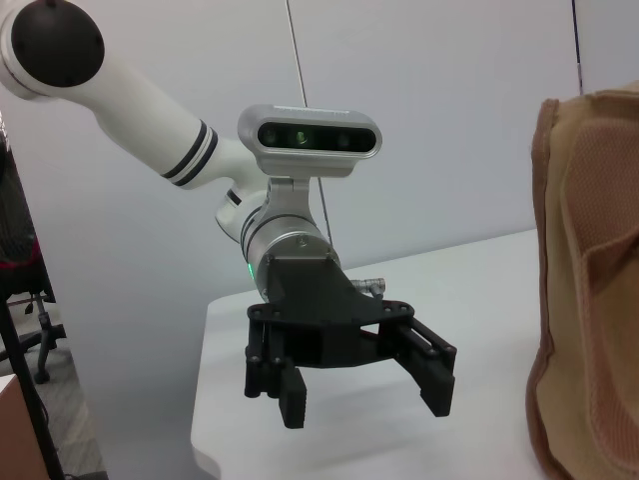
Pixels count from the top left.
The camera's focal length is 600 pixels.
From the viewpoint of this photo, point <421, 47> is 0.852m away.
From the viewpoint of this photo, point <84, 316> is 0.858m away.
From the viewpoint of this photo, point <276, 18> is 0.813m away.
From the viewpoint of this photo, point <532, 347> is 0.528m away.
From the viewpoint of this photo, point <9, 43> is 0.412m away.
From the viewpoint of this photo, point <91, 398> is 0.885m away.
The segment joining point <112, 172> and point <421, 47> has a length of 0.460m.
